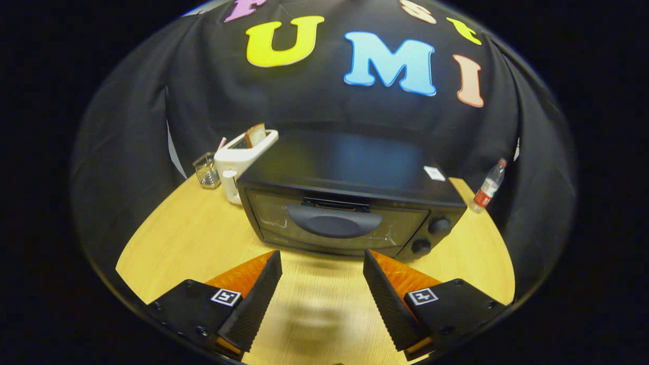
From the viewpoint of this photo, the point at (408,167) is 254 mm away.
Comparing how far the point at (429,184) and the point at (332,105) are from the camera, the farther is the point at (332,105).
From the viewpoint of this photo, the point at (351,112) is 593 mm away.
